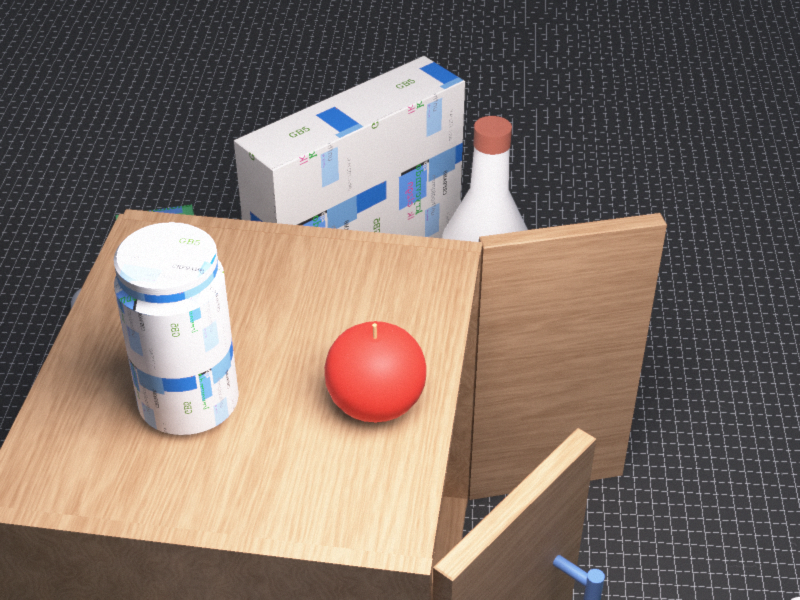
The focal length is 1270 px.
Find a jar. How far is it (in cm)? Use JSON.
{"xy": [176, 327], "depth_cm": 72.1}
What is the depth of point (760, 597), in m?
1.043
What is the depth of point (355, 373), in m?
0.759
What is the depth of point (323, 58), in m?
1.666
